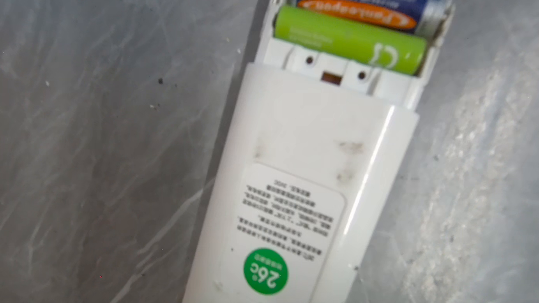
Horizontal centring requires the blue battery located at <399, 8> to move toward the left.
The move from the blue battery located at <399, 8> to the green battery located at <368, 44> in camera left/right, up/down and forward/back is 0.9 cm left, 0.9 cm down and 0.0 cm forward.
